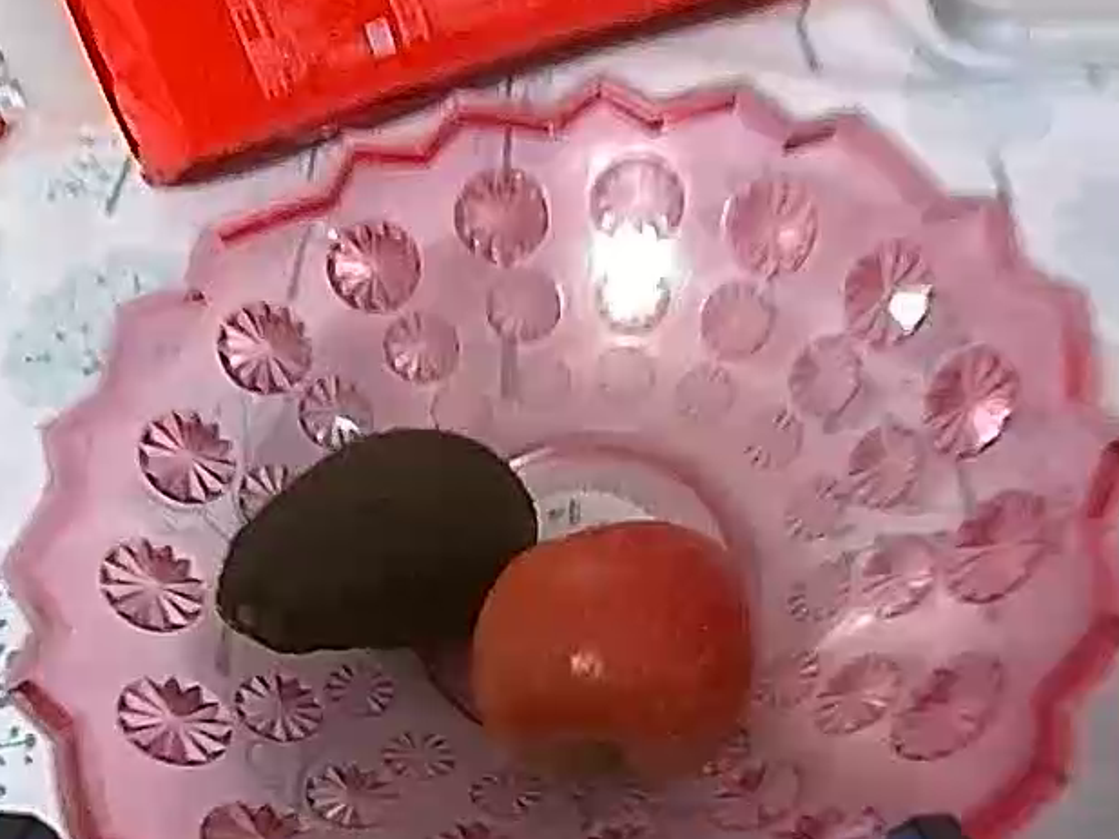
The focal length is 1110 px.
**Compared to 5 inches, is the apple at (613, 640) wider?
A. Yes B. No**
B

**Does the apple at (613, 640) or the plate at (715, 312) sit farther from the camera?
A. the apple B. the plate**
B

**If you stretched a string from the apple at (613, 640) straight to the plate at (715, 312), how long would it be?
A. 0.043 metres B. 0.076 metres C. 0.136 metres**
C

